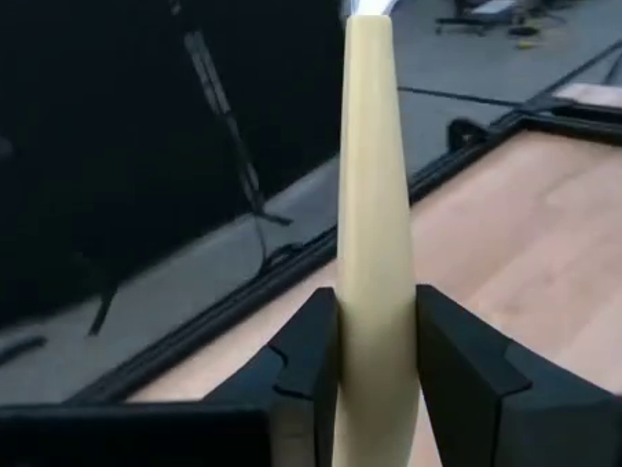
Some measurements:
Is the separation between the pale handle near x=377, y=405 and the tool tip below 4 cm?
Yep.
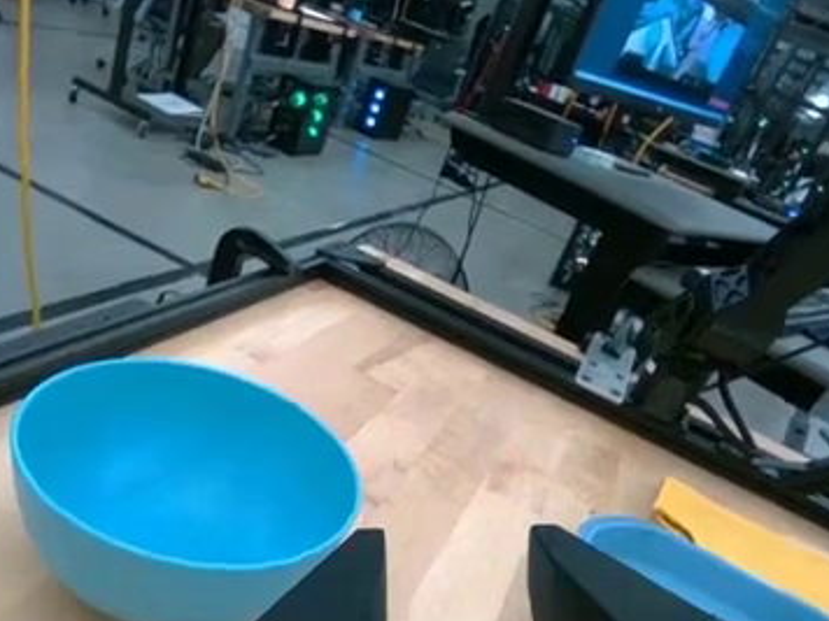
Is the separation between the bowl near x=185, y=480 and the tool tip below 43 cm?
Yep.
